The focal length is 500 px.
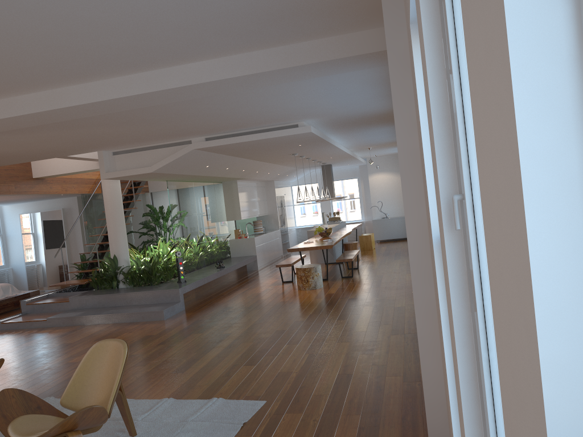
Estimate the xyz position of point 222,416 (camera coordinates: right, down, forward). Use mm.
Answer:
(-525, 1513, 3861)

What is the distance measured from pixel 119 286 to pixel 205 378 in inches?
198

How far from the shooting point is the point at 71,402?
3506 millimetres

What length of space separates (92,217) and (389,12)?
387 inches

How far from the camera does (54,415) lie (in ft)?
11.2

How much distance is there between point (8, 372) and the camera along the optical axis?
5.77m

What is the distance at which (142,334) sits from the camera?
691 centimetres

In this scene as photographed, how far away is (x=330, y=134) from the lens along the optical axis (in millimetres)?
9114

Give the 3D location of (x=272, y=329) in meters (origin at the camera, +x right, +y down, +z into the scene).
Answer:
(-0.23, 1.40, 6.39)

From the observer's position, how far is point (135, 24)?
3.19 meters

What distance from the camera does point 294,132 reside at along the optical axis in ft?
23.6

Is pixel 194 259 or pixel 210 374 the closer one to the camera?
pixel 210 374

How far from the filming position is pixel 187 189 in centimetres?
1060

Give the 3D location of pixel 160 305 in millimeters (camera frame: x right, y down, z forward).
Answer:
(-2104, 1407, 8131)

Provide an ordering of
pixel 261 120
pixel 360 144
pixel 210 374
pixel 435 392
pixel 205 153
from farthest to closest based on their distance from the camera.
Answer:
pixel 360 144 > pixel 205 153 > pixel 261 120 > pixel 210 374 > pixel 435 392

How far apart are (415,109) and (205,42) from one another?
172cm

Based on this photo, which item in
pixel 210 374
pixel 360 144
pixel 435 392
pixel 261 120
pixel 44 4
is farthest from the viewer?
pixel 360 144

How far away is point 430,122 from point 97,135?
5.79 meters

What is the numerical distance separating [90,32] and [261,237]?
9973 mm

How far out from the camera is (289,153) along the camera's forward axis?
32.3 ft

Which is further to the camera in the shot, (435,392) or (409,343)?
(409,343)

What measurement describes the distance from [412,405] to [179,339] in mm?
3590

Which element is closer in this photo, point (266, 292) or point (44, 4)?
point (44, 4)
